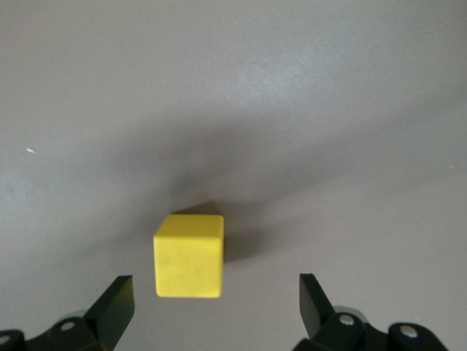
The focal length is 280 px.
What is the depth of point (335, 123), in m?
0.23
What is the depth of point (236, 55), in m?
0.22
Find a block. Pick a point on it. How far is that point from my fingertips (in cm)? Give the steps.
Where the fingertips would meet: pixel (216, 279), depth ≈ 16.4 cm
Block: pixel (189, 256), depth ≈ 20.8 cm
Forward = object depth − fingertip depth = 20.8 − 16.4 = 4.4 cm
Right of the fingertips ≈ -2.3 cm
Down from the fingertips ≈ -0.1 cm
Distance = √(forward² + right² + down²) = √(4.4² + (-2.3)² + (-0.1)²) = 5.0 cm
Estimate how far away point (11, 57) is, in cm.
22.4
